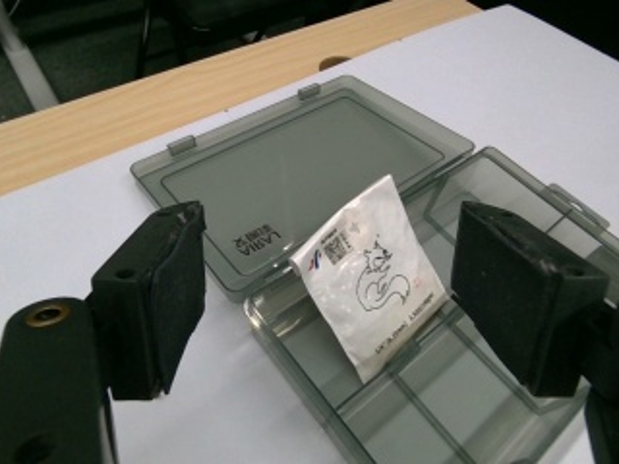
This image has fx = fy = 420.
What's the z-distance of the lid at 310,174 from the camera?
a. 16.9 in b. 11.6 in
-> b
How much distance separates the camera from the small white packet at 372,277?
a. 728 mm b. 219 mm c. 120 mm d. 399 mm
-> b
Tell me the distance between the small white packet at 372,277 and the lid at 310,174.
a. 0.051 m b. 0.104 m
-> b
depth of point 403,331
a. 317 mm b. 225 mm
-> b
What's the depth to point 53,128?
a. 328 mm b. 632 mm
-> a
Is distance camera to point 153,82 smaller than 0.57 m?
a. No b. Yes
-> b
